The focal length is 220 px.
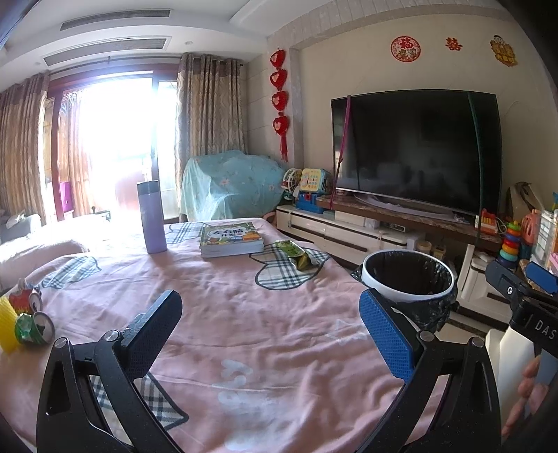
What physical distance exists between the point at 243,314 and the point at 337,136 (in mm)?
1488

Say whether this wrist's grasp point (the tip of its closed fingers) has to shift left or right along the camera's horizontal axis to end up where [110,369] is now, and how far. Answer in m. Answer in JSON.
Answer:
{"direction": "left", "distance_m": 0.050}

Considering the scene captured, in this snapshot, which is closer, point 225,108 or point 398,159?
point 398,159

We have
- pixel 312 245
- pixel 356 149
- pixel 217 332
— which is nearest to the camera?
pixel 217 332

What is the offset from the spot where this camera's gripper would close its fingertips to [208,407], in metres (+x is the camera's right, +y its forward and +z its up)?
(-0.060, 0.022, -0.144)

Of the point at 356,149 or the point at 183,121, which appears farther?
the point at 183,121

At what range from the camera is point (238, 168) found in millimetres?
2002

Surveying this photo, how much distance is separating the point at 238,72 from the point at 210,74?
414 mm

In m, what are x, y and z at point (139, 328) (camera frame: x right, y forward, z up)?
(-0.053, 0.070, -0.041)

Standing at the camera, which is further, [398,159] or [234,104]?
[234,104]

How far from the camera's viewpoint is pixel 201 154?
2.421 meters

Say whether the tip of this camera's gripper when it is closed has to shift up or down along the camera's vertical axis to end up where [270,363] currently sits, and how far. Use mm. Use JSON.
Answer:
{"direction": "down", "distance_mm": 123}

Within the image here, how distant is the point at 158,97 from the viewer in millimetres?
2029

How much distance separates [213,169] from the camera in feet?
6.682

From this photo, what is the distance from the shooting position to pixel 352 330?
258mm

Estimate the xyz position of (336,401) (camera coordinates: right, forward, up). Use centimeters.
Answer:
(6.8, 15.8, -17.4)

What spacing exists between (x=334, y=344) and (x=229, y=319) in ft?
0.508

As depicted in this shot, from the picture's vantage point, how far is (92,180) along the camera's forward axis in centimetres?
268.6

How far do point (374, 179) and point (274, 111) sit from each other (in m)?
1.425

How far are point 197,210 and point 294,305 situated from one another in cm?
191.2

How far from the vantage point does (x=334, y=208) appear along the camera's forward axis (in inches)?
55.09

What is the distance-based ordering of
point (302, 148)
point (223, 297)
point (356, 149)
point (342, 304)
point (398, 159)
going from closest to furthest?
point (342, 304) → point (223, 297) → point (398, 159) → point (356, 149) → point (302, 148)

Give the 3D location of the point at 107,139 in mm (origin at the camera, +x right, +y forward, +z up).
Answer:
(-2733, 2665, 1529)

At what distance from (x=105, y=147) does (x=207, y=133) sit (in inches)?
80.84

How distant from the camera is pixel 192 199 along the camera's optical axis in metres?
2.155

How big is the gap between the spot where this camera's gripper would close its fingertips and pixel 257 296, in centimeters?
24.2

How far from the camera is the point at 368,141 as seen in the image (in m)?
1.274
